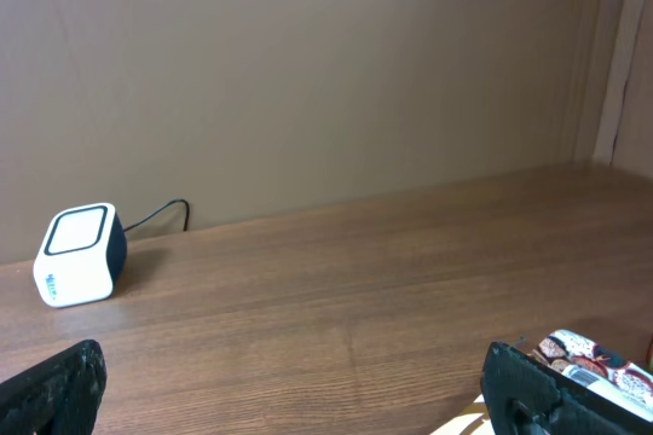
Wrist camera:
<question>Along the approach direction, how far must the gripper still advance to reach the packet at x=605, y=361?
[A] 67 millimetres [B] 135 millimetres [C] 17 millimetres [D] 34 millimetres</question>
<answer>B</answer>
<question>How much should the hand move in the plane normal to the approach direction to point right at the packet at x=605, y=361?
[A] left by 218 millimetres, then up by 135 millimetres [B] right by 218 millimetres, then down by 135 millimetres [C] left by 218 millimetres, then down by 135 millimetres [D] right by 218 millimetres, then up by 135 millimetres</question>
<answer>B</answer>
